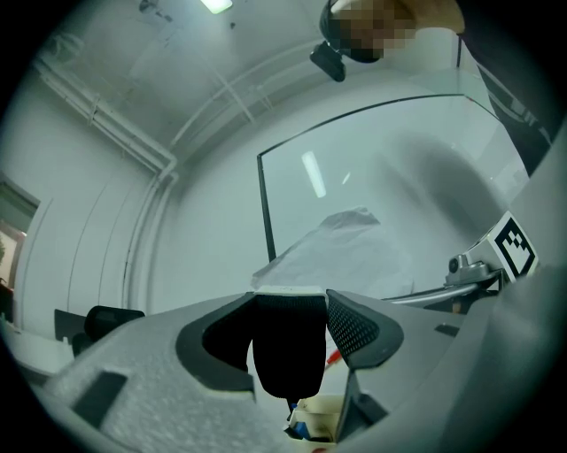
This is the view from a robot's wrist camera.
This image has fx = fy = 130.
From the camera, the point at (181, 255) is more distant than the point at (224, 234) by 0.203 m.
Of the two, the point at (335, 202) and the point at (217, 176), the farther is the point at (217, 176).
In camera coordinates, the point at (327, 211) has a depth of 0.289 m.
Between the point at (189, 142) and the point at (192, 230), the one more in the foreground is the point at (192, 230).
